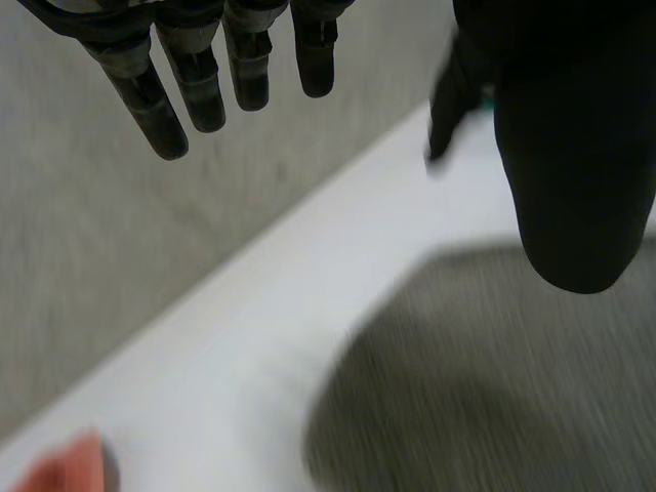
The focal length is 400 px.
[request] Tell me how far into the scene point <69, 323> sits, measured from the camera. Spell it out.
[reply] fifty-seven centimetres
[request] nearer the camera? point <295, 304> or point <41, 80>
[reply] point <295, 304>
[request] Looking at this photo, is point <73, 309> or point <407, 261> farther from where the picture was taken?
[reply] point <73, 309>
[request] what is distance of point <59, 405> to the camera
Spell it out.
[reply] fifty-five centimetres
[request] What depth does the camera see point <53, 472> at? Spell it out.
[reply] thirty-two centimetres
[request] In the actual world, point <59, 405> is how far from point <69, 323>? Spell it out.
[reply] eleven centimetres
